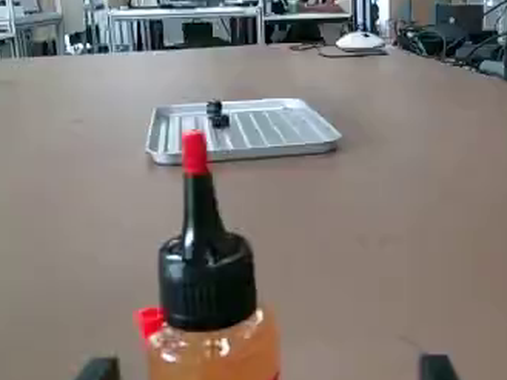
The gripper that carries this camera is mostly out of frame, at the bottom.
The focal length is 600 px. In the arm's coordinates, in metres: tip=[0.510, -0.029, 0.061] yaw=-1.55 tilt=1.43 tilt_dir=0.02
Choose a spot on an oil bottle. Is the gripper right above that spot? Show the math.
Oil bottle: pixel (211, 377)
Spot straight below the gripper: (274, 365)
Offset right in the picture: about -0.012 m
Offset up in the picture: about -0.021 m
Picture right, in the arm's axes = (cos(yaw), sin(yaw)) = (cos(-1.55), sin(-1.55)) = (0.021, -1.000)
Picture up, in the arm's axes = (-sin(yaw), cos(yaw)) = (1.000, 0.021)
Move = offset right * picture right + offset up * picture up = -0.012 * (0.021, -1.000) + (-0.021) * (1.000, 0.021) = (-0.021, 0.012) m
New position = tip + move = (0.510, -0.029) + (-0.021, 0.012) = (0.489, -0.017) m
Length of the move = sqrt((-0.021)^2 + 0.012^2) = 0.024 m
Lined up (within 0.02 m)? 0.024 >= 0.02, so no
